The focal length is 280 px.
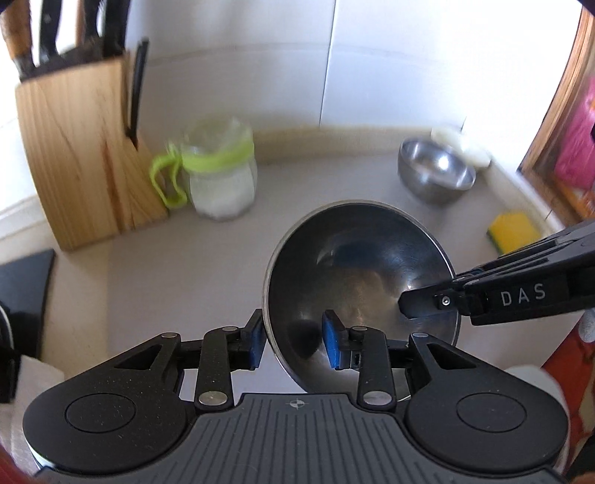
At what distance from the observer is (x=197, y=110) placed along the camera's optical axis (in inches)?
11.99

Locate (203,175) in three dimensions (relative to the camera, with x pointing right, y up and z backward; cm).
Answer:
(-10.3, 7.6, -26.4)

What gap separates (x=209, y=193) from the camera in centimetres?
27.8

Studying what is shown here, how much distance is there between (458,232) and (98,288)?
395 mm

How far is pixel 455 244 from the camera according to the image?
0.28 metres

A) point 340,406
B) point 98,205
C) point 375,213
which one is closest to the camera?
point 340,406

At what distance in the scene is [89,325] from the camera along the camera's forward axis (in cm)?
18.7

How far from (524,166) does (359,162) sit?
29.0 centimetres

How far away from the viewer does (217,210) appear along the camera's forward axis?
0.28 m

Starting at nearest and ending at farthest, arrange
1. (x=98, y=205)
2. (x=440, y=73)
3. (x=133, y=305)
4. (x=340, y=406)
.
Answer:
(x=340, y=406), (x=133, y=305), (x=98, y=205), (x=440, y=73)

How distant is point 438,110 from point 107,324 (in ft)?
1.90

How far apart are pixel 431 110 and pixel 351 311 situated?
440 mm

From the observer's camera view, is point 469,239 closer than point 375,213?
No

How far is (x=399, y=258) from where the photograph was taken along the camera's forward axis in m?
0.16

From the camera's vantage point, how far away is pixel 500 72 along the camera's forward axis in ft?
1.03

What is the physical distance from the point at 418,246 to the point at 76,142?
0.32 m

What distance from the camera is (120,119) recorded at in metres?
0.21

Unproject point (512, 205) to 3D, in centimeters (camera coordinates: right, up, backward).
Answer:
(34.6, 7.2, -36.1)

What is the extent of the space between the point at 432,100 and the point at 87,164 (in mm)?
526

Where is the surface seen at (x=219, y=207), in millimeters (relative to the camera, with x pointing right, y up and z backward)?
(-90, 44, -283)

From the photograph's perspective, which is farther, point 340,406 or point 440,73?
point 440,73

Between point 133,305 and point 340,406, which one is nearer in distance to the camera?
point 340,406

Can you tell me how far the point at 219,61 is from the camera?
0.883ft
